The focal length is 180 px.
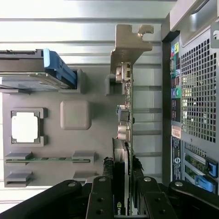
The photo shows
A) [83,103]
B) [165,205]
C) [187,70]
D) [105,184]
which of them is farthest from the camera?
[187,70]

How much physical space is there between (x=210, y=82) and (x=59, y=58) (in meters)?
0.160

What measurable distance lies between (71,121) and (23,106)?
6.95 inches

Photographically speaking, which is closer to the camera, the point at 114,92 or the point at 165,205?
the point at 165,205

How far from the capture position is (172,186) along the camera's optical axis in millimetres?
97

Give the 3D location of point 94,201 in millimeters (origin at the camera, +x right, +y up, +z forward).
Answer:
(-7, -42, 81)

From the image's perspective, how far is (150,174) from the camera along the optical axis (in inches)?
12.67

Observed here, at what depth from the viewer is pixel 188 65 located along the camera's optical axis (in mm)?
240

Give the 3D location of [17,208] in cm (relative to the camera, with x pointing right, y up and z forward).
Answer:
(-4.0, -4.3, 7.8)

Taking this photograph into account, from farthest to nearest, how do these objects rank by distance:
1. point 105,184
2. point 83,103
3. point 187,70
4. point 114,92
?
point 114,92 > point 187,70 > point 83,103 > point 105,184

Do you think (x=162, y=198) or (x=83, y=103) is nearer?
(x=162, y=198)

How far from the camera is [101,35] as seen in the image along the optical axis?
1.042 feet

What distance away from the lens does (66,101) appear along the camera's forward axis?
17.5 cm

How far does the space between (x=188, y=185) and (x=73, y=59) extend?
278 millimetres

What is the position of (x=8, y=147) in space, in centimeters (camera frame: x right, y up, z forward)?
(-17.4, -6.6, 31.0)

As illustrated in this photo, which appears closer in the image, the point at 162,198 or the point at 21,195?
the point at 162,198

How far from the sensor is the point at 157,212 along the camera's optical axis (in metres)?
0.072

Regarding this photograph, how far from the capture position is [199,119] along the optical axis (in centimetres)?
21.4

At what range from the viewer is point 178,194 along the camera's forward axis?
9.3 cm

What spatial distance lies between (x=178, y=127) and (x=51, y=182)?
0.234 meters

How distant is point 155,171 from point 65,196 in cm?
26.4

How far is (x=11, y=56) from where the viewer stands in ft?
0.533

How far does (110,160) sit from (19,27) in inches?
11.73
